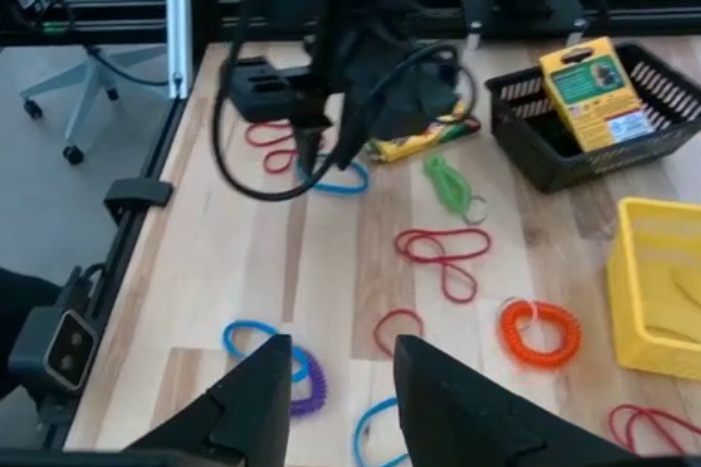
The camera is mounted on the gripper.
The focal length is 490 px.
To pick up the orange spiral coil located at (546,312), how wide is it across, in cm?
5.3 centimetres
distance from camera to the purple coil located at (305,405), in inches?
12.6 inches.
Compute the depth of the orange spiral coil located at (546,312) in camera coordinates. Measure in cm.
I'd say 34.5 centimetres.
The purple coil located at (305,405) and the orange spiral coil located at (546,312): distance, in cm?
Approximately 18.5 centimetres.
